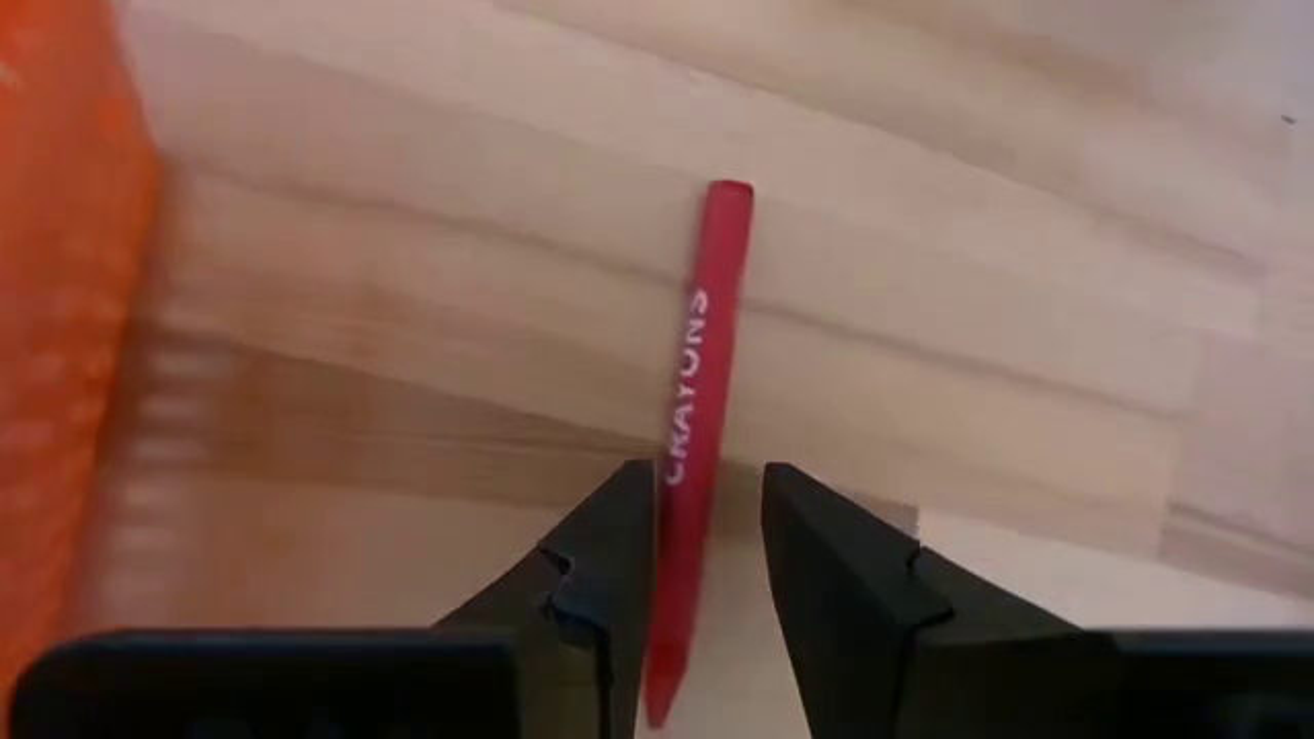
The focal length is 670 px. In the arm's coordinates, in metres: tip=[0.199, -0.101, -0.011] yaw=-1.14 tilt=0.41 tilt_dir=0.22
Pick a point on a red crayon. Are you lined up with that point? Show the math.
Red crayon: at (707, 337)
Where the gripper would land: (716, 486)
Offset right in the image ≈ -0.002 m
Offset up in the image ≈ 0.025 m
Image right, in the arm's axes = (cos(yaw), sin(yaw)) = (cos(-1.14), sin(-1.14)) = (0.418, -0.909)
Image up, in the arm's axes = (-sin(yaw), cos(yaw)) = (0.909, 0.418)
Move = offset right × image right + offset up × image up = -0.002 × (0.418, -0.909) + 0.025 × (0.909, 0.418) = (0.022, 0.012) m
Goal = tip + move = (0.199, -0.101) + (0.022, 0.012) = (0.221, -0.089) m
Length of the move = √(0.022² + 0.012²) = 0.025 m
Lined up (within 0.02 m)? 0.025 ≥ 0.02, so no
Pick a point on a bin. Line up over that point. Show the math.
Bin: at (60, 308)
Where the gripper would land: (716, 486)
Offset right in the image ≈ -0.086 m
Offset up in the image ≈ 0.025 m
Image right, in the arm's axes = (cos(yaw), sin(yaw)) = (cos(-1.14), sin(-1.14)) = (0.418, -0.909)
Image up, in the arm's axes = (-sin(yaw), cos(yaw)) = (0.909, 0.418)
Move = offset right × image right + offset up × image up = -0.086 × (0.418, -0.909) + 0.025 × (0.909, 0.418) = (-0.013, 0.089) m
Goal = tip + move = (0.199, -0.101) + (-0.013, 0.089) = (0.186, -0.012) m
Length of the move = √((-0.013)² + 0.089²) = 0.090 m
Lined up before moving (within 0.02 m)? 0.090 ≥ 0.02, so no
